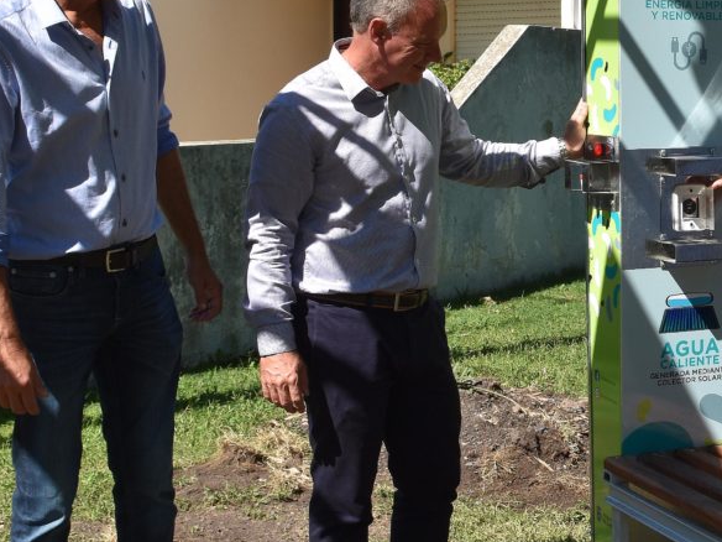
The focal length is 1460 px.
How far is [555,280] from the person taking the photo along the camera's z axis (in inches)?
425

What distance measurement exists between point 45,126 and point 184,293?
4740mm

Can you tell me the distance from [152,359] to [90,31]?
84 centimetres

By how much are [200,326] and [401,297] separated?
14.1 feet

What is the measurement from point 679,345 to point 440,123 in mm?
910

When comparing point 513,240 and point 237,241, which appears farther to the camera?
point 513,240

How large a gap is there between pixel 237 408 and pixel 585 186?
359 centimetres

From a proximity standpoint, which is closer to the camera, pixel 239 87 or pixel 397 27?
pixel 397 27

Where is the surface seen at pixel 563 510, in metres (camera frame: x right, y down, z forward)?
(0.79, 0.93, 5.64)

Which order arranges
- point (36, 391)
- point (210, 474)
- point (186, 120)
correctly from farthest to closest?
point (186, 120) → point (210, 474) → point (36, 391)

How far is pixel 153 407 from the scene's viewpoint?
12.6ft

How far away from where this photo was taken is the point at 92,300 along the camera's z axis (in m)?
3.63

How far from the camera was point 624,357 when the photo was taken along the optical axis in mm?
3913

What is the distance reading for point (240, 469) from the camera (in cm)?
624

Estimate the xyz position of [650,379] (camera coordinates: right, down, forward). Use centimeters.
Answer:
(80, 30, 396)

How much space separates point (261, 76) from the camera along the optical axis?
53.5ft

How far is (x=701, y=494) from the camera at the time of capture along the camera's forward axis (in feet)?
11.9

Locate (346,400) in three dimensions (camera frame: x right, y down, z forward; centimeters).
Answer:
(-4, 34, 380)

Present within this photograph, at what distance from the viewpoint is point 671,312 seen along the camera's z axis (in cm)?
396

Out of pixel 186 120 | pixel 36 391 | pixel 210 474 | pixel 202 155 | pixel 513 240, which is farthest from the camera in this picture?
pixel 186 120

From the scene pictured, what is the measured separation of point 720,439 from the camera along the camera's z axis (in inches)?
161

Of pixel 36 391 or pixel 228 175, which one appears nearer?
pixel 36 391

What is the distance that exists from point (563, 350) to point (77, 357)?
501 centimetres
